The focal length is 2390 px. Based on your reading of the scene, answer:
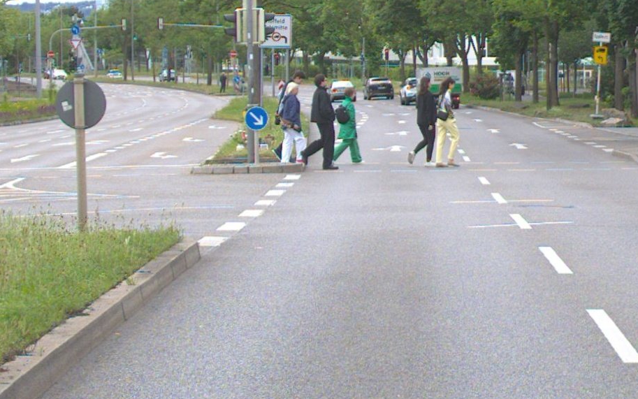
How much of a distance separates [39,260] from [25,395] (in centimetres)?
418

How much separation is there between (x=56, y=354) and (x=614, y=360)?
10.6 feet

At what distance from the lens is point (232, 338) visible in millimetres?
14225

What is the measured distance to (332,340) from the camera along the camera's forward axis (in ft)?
46.4

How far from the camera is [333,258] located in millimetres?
20636

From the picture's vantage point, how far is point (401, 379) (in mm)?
12449

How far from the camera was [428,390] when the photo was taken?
39.3 ft

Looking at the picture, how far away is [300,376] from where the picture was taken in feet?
41.1

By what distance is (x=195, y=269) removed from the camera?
18.1m

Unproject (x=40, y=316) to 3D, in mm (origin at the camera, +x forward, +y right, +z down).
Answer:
(12919, -1483, 618)

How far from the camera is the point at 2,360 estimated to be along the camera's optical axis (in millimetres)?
11483

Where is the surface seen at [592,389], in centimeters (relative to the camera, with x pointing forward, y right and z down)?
(1205, 138, 95)

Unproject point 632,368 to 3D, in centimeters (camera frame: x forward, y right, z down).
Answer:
(1293, 170, 91)

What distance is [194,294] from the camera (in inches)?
669
